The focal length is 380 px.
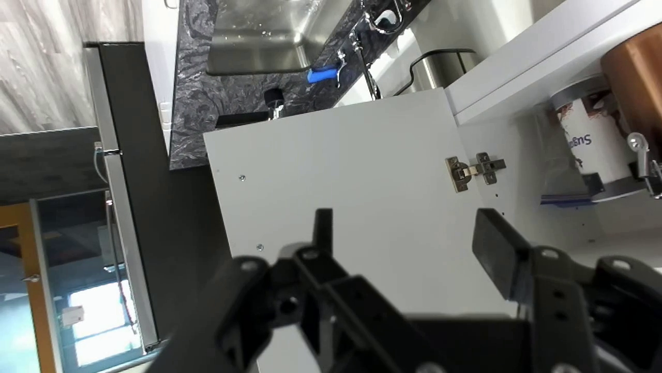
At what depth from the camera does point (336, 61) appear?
50.85 inches

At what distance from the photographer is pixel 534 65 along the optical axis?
1.644 feet

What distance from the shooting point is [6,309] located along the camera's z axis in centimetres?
409.3

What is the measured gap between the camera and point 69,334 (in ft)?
13.589

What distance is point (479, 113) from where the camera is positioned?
596 millimetres

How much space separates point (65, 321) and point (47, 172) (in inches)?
64.65

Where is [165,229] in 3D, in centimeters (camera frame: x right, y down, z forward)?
(-89.9, 22.3, 202.0)

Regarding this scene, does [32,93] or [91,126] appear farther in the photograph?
[91,126]

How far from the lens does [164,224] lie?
6.644ft

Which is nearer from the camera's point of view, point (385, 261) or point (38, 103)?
point (385, 261)

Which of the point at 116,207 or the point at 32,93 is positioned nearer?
the point at 116,207

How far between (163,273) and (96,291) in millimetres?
3107

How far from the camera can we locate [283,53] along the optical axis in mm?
1361

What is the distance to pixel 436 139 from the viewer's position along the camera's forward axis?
62.4cm

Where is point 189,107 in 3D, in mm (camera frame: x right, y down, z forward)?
(-544, -299, 1422)

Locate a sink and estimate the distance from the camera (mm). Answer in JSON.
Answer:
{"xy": [258, 52], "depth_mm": 1332}

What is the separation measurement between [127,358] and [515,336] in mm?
5104

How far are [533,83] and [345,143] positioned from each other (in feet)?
0.881
